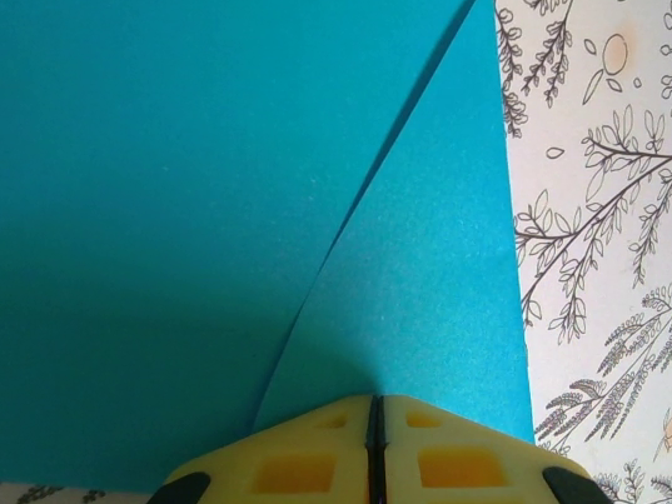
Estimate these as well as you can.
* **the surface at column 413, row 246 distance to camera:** 89mm.
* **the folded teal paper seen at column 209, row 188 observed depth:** 69mm.
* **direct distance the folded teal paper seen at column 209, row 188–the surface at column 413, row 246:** 38mm.
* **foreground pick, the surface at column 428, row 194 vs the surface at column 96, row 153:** The surface at column 96, row 153.
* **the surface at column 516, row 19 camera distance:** 89mm.
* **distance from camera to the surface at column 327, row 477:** 72mm.
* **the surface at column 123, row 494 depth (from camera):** 75mm.
